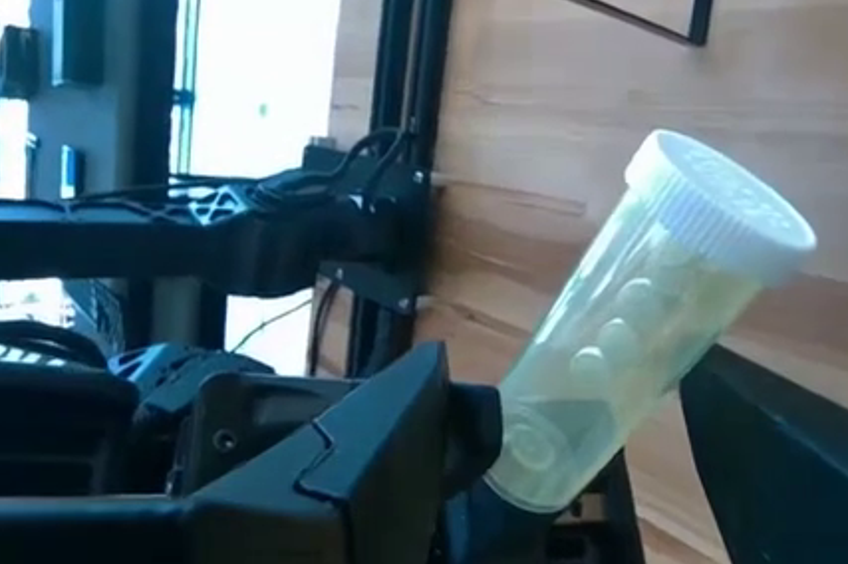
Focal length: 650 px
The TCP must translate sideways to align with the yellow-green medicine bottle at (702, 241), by 1.5 cm to the right.
